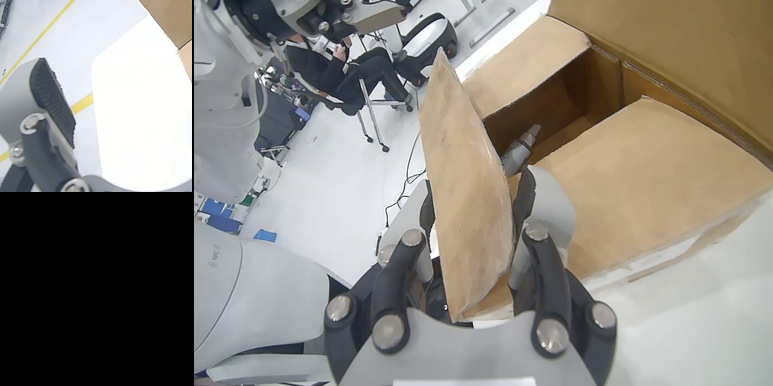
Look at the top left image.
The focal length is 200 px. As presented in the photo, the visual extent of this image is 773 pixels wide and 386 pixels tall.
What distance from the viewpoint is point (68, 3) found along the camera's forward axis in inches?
98.76

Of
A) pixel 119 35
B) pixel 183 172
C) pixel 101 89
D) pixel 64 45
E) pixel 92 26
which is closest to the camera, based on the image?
pixel 183 172

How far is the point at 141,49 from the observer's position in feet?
1.894

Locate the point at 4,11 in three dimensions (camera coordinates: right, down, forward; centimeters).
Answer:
(-205.9, -189.4, 469.6)

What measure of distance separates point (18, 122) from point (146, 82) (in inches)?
18.76

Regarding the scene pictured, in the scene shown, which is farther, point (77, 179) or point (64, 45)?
point (64, 45)

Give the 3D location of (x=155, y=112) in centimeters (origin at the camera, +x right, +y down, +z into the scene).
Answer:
(15.1, 4.6, 50.1)

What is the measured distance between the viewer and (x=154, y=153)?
48.5 cm

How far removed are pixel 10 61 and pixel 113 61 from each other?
136.28 inches

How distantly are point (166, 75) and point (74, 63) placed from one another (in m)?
1.691

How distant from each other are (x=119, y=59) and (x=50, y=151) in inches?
23.21

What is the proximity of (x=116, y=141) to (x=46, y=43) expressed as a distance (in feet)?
7.935

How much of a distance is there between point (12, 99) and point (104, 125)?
565 mm

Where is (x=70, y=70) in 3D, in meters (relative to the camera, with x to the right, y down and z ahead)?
(-0.255, -0.265, 2.130)

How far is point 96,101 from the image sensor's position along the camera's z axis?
706 mm

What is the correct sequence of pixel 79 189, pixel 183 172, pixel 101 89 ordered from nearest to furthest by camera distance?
pixel 79 189
pixel 183 172
pixel 101 89

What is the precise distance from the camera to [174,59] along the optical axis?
47.4cm

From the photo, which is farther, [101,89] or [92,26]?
[92,26]

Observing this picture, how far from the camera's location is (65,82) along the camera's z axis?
2.170m

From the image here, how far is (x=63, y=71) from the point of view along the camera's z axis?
2241 mm

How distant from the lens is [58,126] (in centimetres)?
10.5

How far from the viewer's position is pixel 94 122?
1.685 metres

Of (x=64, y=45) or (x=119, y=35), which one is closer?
(x=119, y=35)
